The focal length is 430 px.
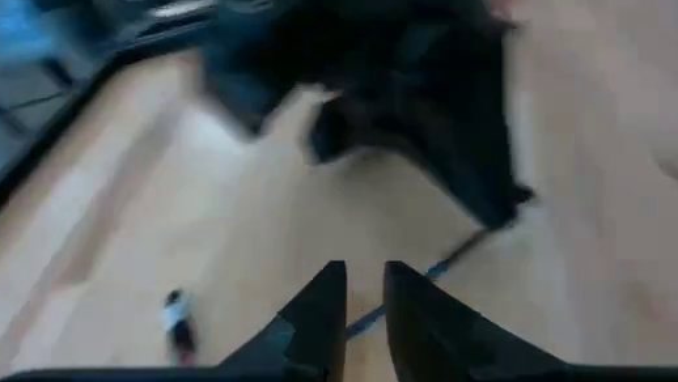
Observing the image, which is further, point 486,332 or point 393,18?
point 393,18

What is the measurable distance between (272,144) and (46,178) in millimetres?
230

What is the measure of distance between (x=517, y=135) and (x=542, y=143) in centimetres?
1.5

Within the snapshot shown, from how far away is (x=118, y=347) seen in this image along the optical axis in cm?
21.6

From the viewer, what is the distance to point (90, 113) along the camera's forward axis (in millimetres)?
453

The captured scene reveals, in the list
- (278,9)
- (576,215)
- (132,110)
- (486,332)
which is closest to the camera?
(486,332)

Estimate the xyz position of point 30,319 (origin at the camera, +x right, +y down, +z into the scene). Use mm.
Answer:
(-189, 79, 250)

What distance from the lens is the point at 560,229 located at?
7.62 inches

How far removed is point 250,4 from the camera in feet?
0.493

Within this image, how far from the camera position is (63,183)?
0.361 m

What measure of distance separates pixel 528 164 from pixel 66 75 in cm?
247.5

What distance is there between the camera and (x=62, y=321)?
24.2 cm

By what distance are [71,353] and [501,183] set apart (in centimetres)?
23.6

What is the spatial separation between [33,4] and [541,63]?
1.661 m

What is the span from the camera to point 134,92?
45.8 centimetres

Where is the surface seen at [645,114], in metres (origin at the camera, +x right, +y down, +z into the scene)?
(0.162, -0.040, 0.228)

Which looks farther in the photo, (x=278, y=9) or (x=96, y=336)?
(x=96, y=336)

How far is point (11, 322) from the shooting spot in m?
0.254

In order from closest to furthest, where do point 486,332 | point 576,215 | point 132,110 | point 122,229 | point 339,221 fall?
point 486,332 < point 576,215 < point 339,221 < point 122,229 < point 132,110

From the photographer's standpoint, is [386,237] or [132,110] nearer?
[386,237]

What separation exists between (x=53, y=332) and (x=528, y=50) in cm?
35.4

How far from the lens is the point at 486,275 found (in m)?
0.188

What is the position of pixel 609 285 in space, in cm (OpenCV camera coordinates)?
(10.8, 3.8, 17.0)
